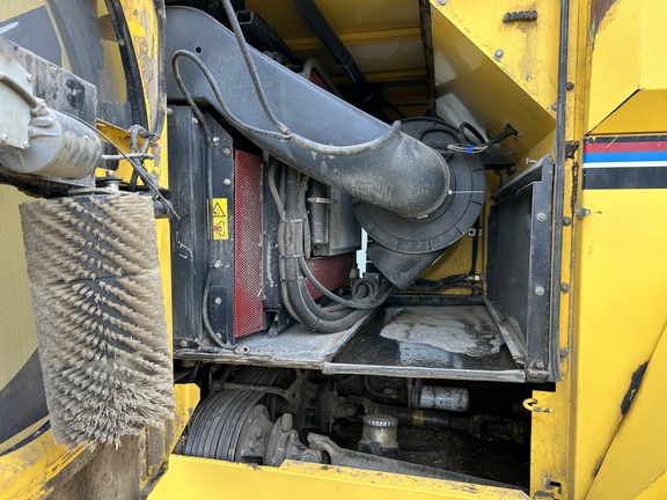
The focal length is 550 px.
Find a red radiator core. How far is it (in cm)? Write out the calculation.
Position in the image: (248, 245)
Edge pixels: (246, 153), (248, 333)
Apparent size = sqrt((248 - 246)**2 + (333 - 153)**2) = 180 px
Physical size ~ 58.5 cm
Distance from the camera = focal length * physical size / apparent size = 550 * 58.5 / 180 = 178.8 cm
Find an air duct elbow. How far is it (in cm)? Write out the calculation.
Position in the image: (305, 117)
Edge pixels: (168, 38), (441, 203)
Apparent size = sqrt((441 - 168)**2 + (203 - 38)**2) = 319 px
Physical size ~ 94.6 cm
Distance from the camera = focal length * physical size / apparent size = 550 * 94.6 / 319 = 163.1 cm
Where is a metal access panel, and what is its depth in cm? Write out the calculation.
Position in the image: (193, 229)
Edge pixels: (187, 107), (205, 345)
Apparent size = sqrt((205 - 187)**2 + (345 - 107)**2) = 239 px
Physical size ~ 72.6 cm
Distance from the camera = focal length * physical size / apparent size = 550 * 72.6 / 239 = 167.1 cm
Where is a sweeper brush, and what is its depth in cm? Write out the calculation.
Position in the image: (97, 315)
Edge pixels: (83, 197), (116, 445)
Apparent size = sqrt((116 - 83)**2 + (445 - 197)**2) = 250 px
Physical size ~ 46.3 cm
Distance from the camera = focal length * physical size / apparent size = 550 * 46.3 / 250 = 101.9 cm
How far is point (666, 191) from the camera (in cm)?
138.0
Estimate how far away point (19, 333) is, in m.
1.162
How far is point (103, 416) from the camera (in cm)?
101.6
